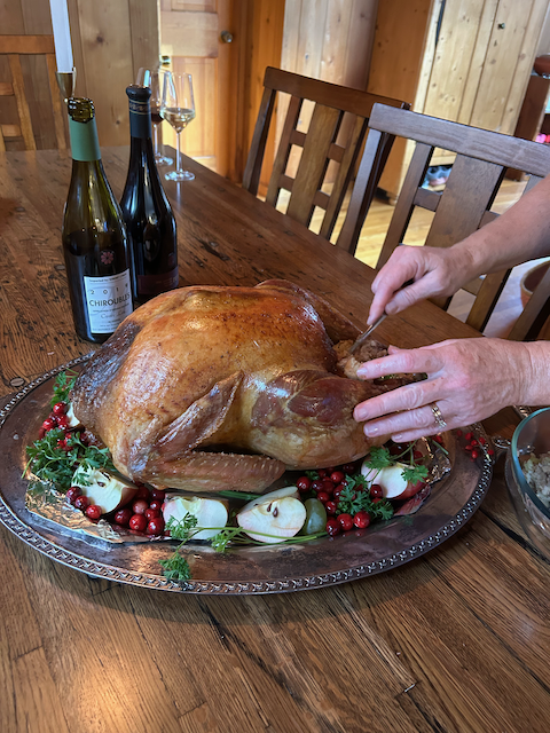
Measured point to point, the white wine bottle near (94, 235) and the roasted turkey near (227, 388) are 0.340 metres apart.
Of the two, the spot at (469, 486) and the wine glass near (178, 113), the farther is the wine glass near (178, 113).
The extra depth of the white wine bottle near (94, 235) over the roasted turkey near (227, 388) is 0.224 metres.
The distance between the lens and the spot at (163, 419) is 0.776 metres.
From the lens, the spot at (61, 502) is about 0.776 metres away.
